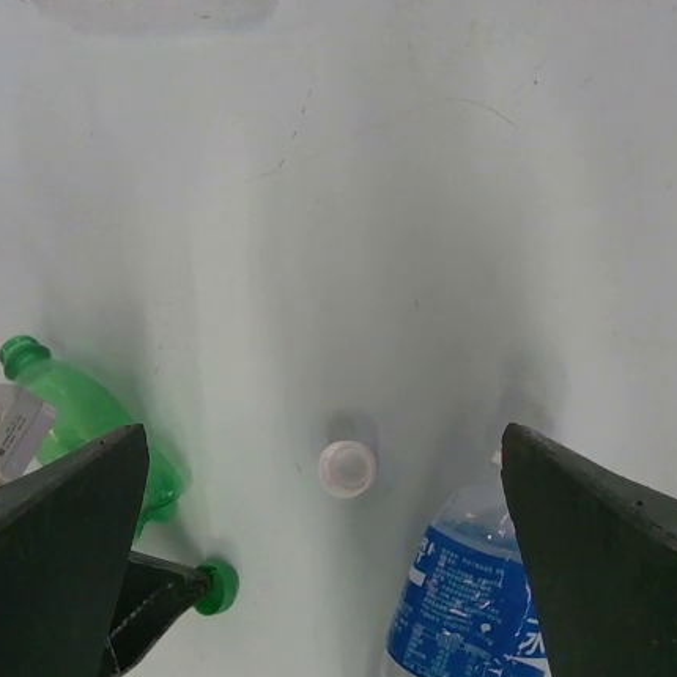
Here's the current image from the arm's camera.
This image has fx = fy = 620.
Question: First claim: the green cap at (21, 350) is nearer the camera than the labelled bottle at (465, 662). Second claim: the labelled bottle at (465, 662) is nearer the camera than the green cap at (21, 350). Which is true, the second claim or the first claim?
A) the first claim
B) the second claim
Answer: B

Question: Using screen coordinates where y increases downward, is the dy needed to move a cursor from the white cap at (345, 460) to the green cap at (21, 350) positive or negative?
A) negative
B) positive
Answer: A

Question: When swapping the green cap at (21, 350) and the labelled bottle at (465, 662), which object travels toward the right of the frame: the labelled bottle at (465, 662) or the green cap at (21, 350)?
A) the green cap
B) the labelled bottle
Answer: A

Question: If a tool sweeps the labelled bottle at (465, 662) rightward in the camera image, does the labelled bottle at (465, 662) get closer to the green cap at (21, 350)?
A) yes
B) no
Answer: B

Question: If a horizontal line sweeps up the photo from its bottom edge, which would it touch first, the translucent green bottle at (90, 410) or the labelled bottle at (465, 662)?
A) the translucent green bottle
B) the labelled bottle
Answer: B

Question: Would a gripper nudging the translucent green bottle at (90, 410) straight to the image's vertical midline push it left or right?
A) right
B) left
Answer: A

